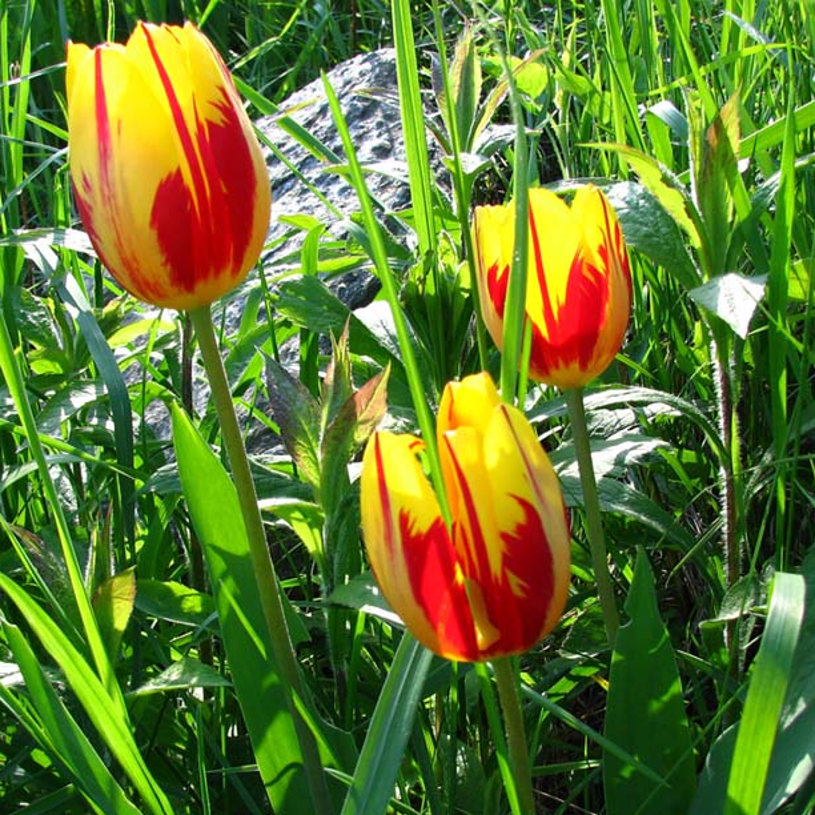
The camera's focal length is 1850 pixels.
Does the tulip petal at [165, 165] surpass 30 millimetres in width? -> Yes
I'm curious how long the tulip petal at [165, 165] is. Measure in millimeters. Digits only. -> 70
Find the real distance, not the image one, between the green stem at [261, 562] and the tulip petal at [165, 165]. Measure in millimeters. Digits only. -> 104
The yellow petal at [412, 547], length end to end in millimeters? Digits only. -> 54
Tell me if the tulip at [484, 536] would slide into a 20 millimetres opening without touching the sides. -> No
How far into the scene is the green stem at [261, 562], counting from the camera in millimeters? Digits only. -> 477
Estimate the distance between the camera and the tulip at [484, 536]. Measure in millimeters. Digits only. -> 424
